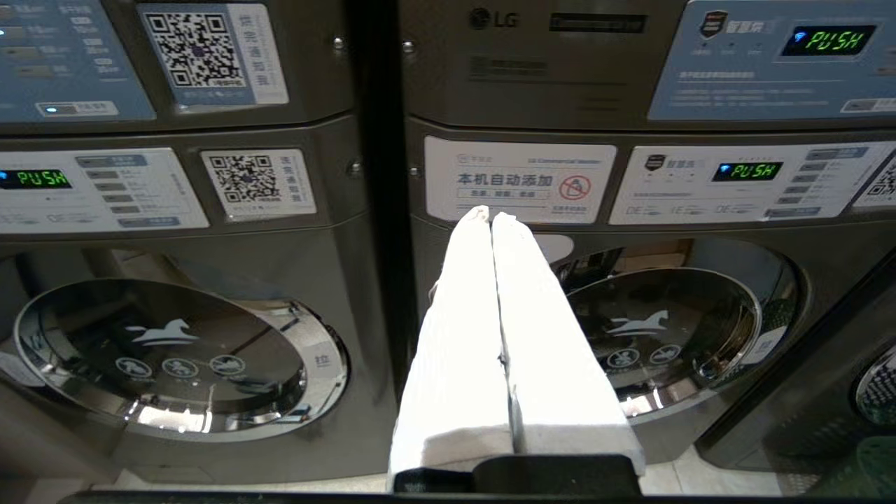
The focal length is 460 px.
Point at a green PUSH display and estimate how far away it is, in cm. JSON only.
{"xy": [746, 171], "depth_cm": 47.9}
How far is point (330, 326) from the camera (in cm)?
68.0
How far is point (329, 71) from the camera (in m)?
0.412
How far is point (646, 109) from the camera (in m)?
0.417
